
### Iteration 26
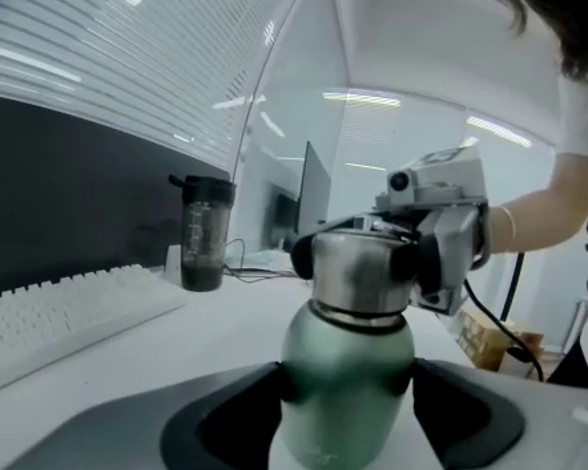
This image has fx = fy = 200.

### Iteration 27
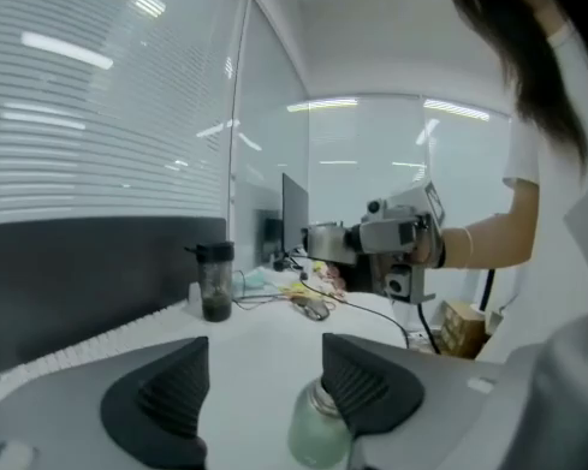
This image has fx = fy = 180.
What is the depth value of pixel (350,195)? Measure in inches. 65.9
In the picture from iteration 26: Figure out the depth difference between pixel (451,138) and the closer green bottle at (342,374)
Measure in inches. 50.9
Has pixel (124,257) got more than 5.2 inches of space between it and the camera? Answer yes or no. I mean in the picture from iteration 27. Yes.
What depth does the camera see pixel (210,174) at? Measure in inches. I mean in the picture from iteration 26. 19.5
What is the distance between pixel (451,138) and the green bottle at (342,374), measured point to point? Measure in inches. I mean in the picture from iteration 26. 81.7
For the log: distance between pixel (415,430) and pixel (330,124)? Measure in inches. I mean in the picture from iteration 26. 66.3
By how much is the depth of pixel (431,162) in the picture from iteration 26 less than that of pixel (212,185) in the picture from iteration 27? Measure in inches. 16.2
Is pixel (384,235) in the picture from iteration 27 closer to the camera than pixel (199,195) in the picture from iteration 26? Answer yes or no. Yes.
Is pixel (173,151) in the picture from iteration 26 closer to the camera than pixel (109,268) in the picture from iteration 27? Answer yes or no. No.
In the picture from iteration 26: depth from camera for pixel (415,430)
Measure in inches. 3.3
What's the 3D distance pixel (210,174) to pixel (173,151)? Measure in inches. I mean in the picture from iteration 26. 4.7
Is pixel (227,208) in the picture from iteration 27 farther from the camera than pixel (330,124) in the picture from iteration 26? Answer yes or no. No.
